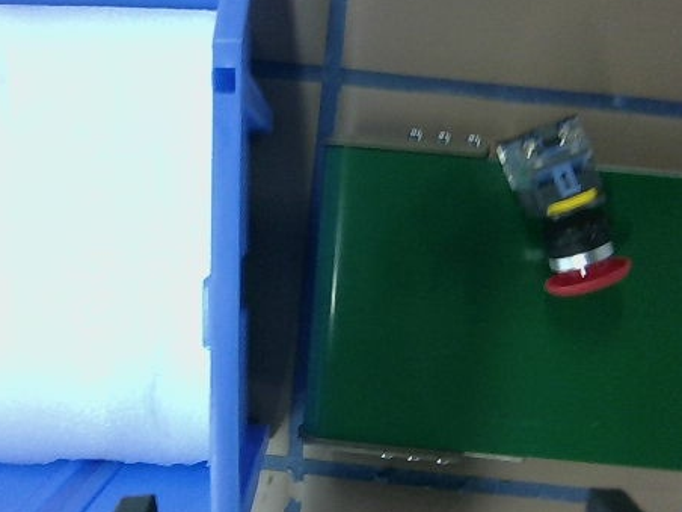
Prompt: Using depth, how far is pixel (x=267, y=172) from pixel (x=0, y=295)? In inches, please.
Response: Approx. 6.4 inches.

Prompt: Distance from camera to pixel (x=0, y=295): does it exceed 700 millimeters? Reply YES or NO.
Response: NO.

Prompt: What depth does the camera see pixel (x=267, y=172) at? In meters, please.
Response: Approx. 0.406 meters.

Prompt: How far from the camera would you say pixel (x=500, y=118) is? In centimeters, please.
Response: Approx. 40.5 centimeters.

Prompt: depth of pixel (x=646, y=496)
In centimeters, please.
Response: Approx. 42.7 centimeters.

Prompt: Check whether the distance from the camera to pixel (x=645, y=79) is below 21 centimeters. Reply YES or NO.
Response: NO.

